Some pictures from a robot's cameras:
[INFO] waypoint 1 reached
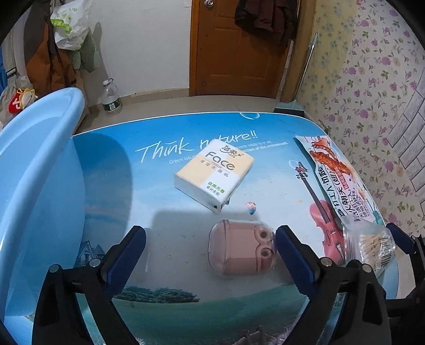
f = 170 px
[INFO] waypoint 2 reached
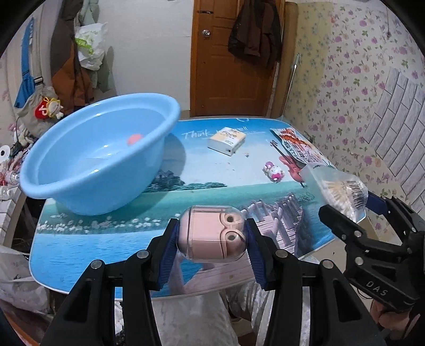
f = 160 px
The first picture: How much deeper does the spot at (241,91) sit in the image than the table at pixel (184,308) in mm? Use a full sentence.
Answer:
The distance from the camera to the spot at (241,91) minus the distance to the table at pixel (184,308) comes out to 1380 mm.
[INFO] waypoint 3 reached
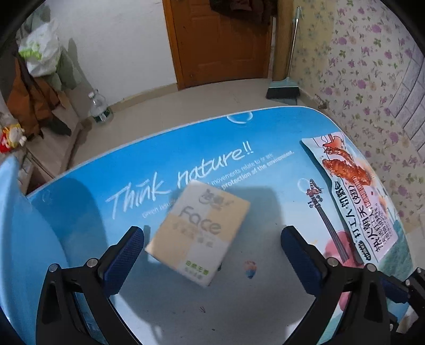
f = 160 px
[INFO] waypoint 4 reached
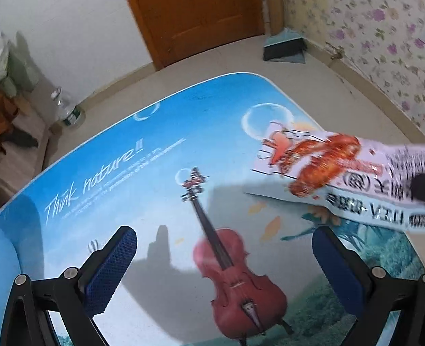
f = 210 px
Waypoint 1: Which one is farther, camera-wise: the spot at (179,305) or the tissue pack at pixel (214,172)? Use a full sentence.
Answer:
When the spot at (179,305) and the tissue pack at pixel (214,172) are compared by camera distance, the farther is the tissue pack at pixel (214,172).
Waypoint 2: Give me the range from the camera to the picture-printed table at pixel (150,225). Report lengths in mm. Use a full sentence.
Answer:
The camera depth at the picture-printed table at pixel (150,225) is 175 mm.
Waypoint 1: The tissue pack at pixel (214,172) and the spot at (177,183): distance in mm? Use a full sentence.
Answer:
Going straight from the tissue pack at pixel (214,172) to the spot at (177,183) covers 35 mm.
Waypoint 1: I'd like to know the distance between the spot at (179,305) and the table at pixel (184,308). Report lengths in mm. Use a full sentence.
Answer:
The direct distance between the spot at (179,305) and the table at pixel (184,308) works out to 4 mm.
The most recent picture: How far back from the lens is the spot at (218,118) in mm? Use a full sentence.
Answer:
The estimated depth of the spot at (218,118) from the camera is 199 mm.
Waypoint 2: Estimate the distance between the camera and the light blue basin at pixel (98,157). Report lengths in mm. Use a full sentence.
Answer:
Seen from the camera, the light blue basin at pixel (98,157) lies at a depth of 256 mm.
